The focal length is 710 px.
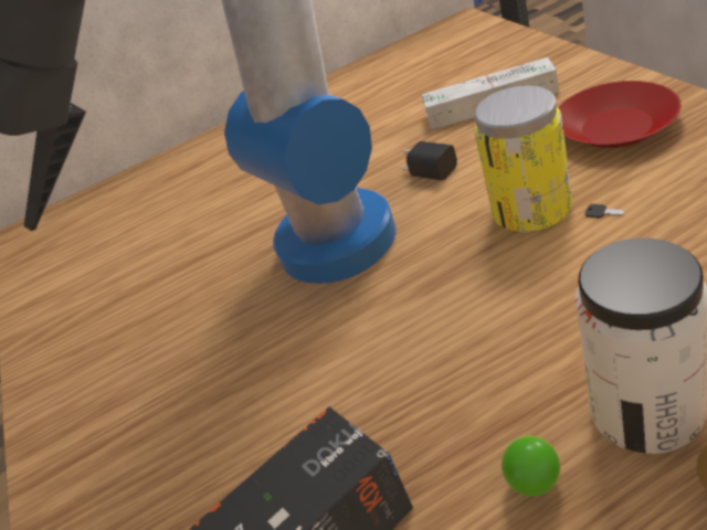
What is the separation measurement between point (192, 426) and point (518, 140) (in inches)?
16.32

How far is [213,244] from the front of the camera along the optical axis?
3.013ft

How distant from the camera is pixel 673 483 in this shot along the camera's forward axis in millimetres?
492

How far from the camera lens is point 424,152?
2.853 ft

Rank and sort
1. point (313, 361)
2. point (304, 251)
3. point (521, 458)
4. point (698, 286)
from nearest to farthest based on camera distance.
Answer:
point (698, 286), point (521, 458), point (313, 361), point (304, 251)

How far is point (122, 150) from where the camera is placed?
3.796 feet

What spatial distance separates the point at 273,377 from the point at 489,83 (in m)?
0.516

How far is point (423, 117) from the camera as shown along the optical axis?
1016 millimetres

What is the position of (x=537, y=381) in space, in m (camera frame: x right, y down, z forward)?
(0.157, 0.099, 0.597)

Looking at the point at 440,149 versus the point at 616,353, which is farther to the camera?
the point at 440,149

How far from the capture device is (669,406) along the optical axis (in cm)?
47.4

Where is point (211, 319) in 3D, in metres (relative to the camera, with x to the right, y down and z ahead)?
(-0.158, 0.061, 0.799)

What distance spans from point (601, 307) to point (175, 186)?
2.546ft

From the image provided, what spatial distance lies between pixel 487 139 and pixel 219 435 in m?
0.382

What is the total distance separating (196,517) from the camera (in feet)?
1.963

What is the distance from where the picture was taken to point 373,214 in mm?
800

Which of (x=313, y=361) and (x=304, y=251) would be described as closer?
(x=313, y=361)
